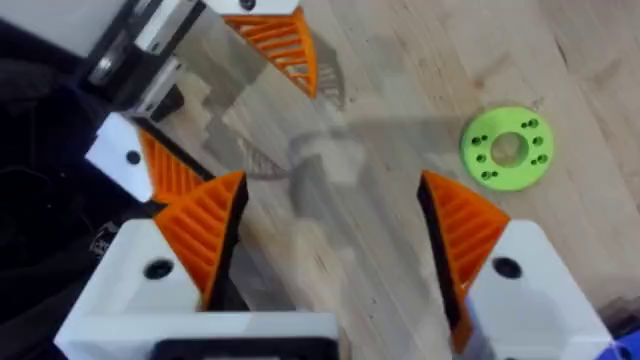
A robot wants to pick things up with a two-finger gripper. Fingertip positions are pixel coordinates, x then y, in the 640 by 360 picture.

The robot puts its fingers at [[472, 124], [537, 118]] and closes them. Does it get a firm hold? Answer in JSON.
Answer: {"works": false, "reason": "too_narrow"}

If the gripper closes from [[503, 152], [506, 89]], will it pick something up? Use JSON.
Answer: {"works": true}

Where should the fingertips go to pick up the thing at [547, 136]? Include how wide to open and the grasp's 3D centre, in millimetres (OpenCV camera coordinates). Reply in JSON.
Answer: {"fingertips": [[487, 195], [502, 149]], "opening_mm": 53, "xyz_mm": [188, -2, 404]}

